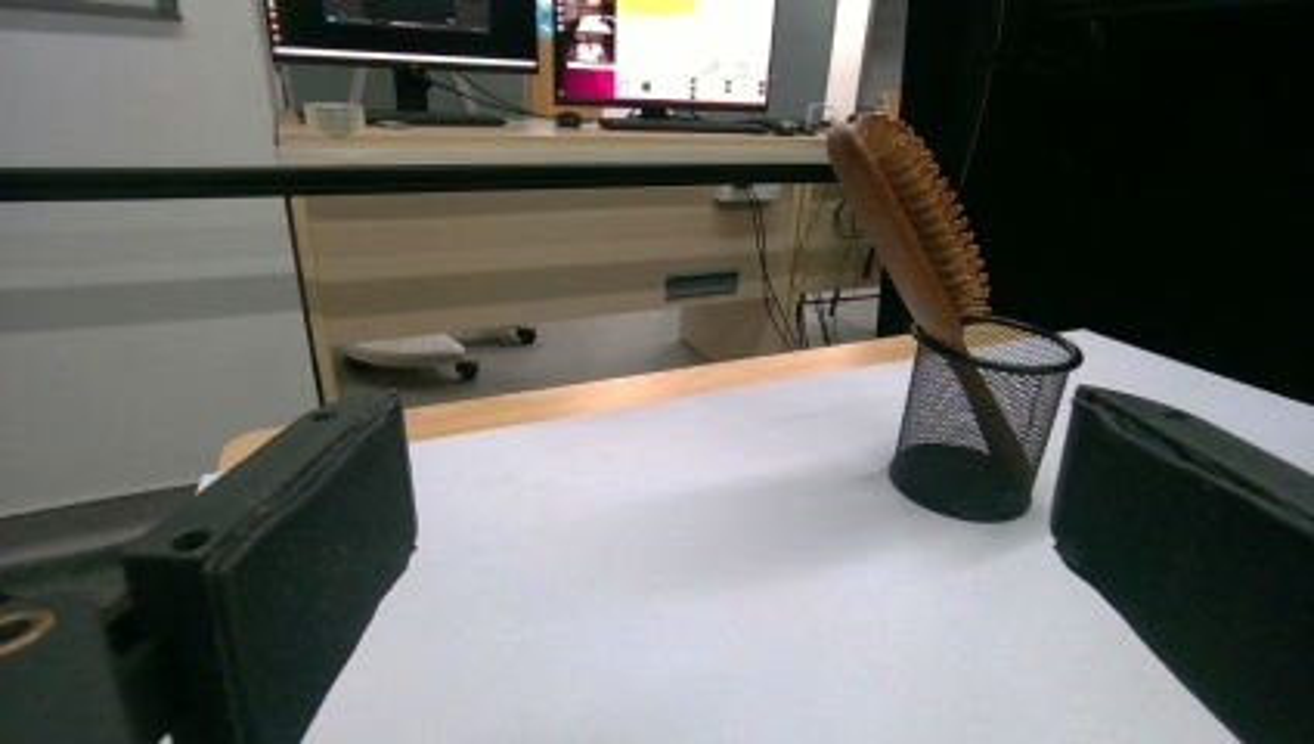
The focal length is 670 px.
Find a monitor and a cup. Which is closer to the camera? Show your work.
Monitor: at (664, 57), depth: about 178.2 cm
Cup: at (987, 385), depth: about 35.4 cm
Depths: 35.4 < 178.2
Answer: cup
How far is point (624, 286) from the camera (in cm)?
164.9
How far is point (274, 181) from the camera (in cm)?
96.7
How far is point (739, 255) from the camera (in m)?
1.74
